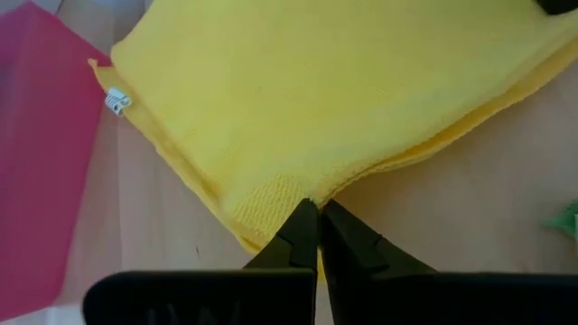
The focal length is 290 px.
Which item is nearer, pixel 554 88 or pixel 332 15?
pixel 554 88

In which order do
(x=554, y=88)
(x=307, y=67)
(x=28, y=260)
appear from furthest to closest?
(x=28, y=260) > (x=307, y=67) > (x=554, y=88)

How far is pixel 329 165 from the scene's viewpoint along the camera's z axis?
0.140 meters

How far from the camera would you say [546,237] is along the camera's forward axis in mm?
118

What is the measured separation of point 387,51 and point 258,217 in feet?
0.372

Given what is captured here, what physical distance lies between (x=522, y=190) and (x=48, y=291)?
324mm

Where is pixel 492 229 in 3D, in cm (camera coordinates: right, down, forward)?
(8.7, 2.8, 12.6)

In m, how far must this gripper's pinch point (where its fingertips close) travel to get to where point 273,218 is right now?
0.040

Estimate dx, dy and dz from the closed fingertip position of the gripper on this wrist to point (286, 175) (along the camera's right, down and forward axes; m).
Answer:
(-0.013, -0.014, 0.041)

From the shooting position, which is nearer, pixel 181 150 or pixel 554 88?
pixel 554 88

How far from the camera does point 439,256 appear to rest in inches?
5.19

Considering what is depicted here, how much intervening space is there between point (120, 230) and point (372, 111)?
0.669ft

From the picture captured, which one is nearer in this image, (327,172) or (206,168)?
(327,172)

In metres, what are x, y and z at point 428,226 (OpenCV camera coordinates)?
(0.064, 0.028, 0.136)

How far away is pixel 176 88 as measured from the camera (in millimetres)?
226

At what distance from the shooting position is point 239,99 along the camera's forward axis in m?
0.197

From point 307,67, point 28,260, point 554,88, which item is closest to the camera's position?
point 554,88

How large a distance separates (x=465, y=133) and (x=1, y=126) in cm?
29.8

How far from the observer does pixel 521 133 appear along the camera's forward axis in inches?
5.09

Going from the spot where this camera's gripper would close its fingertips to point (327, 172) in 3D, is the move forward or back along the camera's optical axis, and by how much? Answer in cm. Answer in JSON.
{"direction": "forward", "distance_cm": 2.7}

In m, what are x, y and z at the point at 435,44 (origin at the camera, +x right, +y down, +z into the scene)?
(0.074, -0.062, 0.149)

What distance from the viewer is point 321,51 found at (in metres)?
0.178

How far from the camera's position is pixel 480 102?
12.5 cm

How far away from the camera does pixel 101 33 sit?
306 millimetres

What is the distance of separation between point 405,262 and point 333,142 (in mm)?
101

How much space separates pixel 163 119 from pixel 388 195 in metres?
0.172

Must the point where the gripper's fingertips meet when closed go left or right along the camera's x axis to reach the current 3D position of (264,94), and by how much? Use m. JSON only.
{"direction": "left", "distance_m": 0.028}
